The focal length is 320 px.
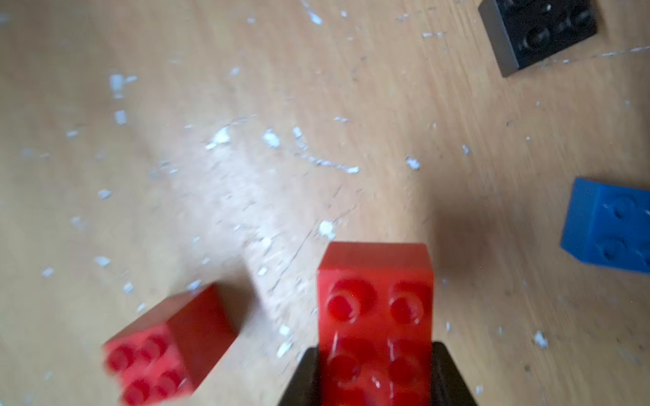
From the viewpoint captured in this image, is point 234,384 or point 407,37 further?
point 234,384

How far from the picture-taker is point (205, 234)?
17.5 cm

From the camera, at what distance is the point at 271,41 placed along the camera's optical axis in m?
0.148

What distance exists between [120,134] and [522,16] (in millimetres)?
191

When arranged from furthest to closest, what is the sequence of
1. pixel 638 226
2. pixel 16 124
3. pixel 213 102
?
pixel 16 124, pixel 213 102, pixel 638 226

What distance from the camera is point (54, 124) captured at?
0.594 feet

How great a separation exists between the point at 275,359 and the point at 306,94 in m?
0.131

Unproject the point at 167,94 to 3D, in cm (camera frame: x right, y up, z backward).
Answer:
(-7.6, 5.0, -16.5)

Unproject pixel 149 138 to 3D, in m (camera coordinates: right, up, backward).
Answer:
(-0.087, 0.031, -0.171)

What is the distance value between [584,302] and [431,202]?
86 millimetres

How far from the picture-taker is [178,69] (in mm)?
161

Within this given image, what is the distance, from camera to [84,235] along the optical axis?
0.626ft

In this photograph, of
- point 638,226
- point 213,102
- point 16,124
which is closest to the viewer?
point 638,226

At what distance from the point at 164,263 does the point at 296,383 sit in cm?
12.6

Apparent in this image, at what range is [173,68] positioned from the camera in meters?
0.161

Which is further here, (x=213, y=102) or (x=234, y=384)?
(x=234, y=384)

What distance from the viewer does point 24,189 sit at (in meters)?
0.193

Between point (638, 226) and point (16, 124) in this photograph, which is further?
point (16, 124)

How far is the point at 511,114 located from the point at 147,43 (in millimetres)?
175

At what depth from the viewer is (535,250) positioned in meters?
0.141

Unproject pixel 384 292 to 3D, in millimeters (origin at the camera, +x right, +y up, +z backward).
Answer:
(16, -21, -83)

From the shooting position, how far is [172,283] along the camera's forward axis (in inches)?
7.30

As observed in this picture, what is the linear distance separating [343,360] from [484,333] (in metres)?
0.104
